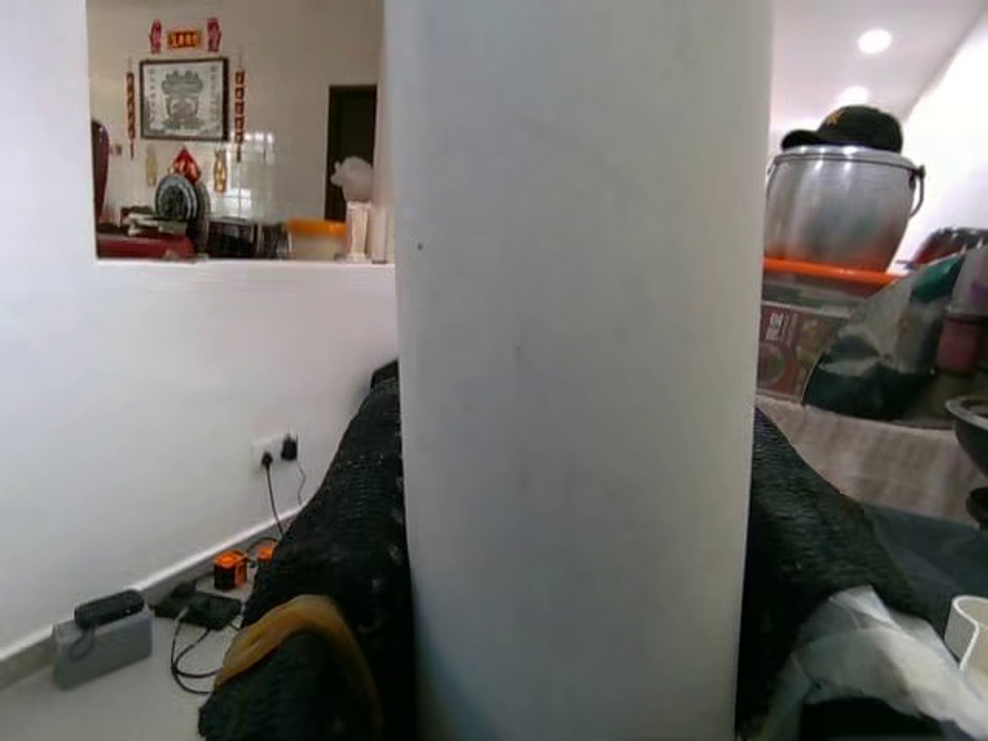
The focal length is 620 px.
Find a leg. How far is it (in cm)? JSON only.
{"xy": [579, 372], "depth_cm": 5.3}
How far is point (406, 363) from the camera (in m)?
0.061
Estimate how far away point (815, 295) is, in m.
1.069
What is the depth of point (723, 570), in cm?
5.8
